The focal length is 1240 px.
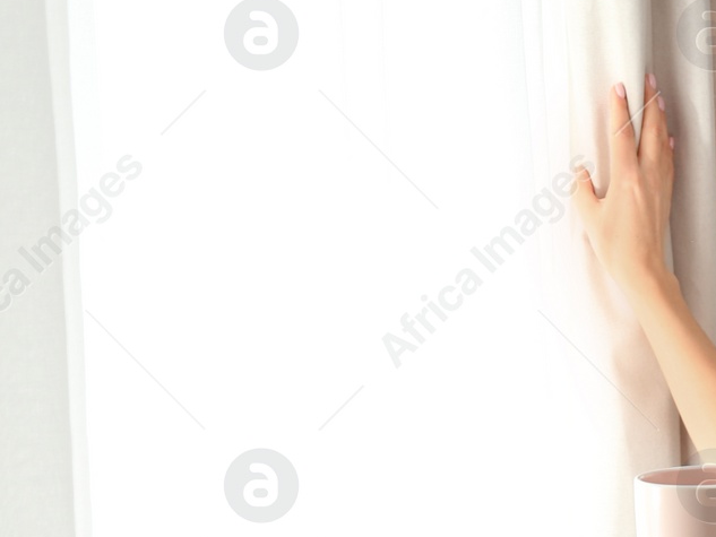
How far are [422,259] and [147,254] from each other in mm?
274

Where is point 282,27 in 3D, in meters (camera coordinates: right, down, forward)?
(-0.06, -0.21, 1.10)

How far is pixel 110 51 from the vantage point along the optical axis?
3.43ft

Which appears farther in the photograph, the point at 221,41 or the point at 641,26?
the point at 641,26

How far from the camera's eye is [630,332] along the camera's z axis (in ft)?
4.19

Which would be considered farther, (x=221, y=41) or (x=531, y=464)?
(x=531, y=464)

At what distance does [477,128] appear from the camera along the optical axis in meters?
1.22

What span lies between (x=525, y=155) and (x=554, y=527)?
38 centimetres

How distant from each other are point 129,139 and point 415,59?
1.00 feet

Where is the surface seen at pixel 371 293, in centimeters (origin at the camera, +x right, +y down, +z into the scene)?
(1, 2, 116)

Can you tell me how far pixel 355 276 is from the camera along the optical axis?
1.15 metres

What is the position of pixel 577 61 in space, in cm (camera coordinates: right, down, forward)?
(23, -22, 128)

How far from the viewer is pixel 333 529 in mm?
1120

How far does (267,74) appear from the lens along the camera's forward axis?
1089 mm

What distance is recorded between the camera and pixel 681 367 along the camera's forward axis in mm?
1240

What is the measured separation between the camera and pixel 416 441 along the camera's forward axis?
118 centimetres

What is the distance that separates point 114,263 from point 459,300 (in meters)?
0.34

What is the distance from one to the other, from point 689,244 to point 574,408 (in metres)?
0.22

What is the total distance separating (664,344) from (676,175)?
195 mm

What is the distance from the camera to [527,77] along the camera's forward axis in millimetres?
1252

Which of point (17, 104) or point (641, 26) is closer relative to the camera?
point (17, 104)
